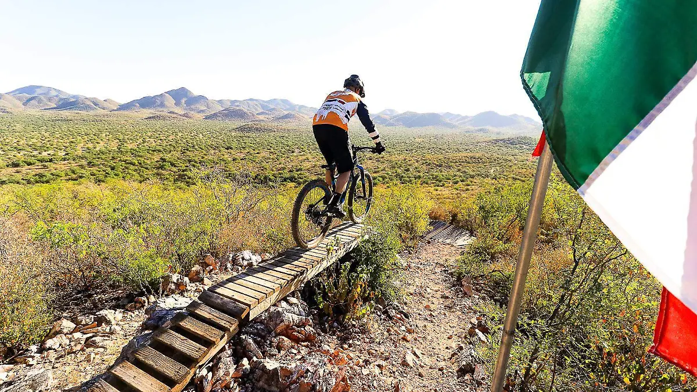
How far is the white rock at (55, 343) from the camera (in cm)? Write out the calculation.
Endpoints: (42, 348), (67, 338)
Actual span ≈ 32.9 cm
Apparent span = √((67 - 42)² + (348 - 338)²) = 27 px
Focal length ≈ 310 px
Distance = focal length × actual span / apparent span = 310 × 32.9 / 27 = 377.7 cm
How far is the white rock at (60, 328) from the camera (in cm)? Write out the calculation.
Endpoints: (50, 329), (76, 325)
Actual span ≈ 32.8 cm
Apparent span = √((76 - 50)² + (329 - 325)²) = 26 px
Distance = focal length × actual span / apparent span = 310 × 32.8 / 26 = 391.1 cm
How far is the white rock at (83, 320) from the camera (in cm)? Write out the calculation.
Endpoints: (74, 321), (93, 319)
Actual span ≈ 25.3 cm
Apparent span = √((93 - 74)² + (321 - 319)²) = 19 px
Distance = focal length × actual span / apparent span = 310 × 25.3 / 19 = 412.8 cm
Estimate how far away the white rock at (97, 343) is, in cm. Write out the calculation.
Endpoints: (86, 341), (110, 342)
Actual span ≈ 29.7 cm
Apparent span = √((110 - 86)² + (342 - 341)²) = 24 px
Distance = focal length × actual span / apparent span = 310 × 29.7 / 24 = 383.6 cm
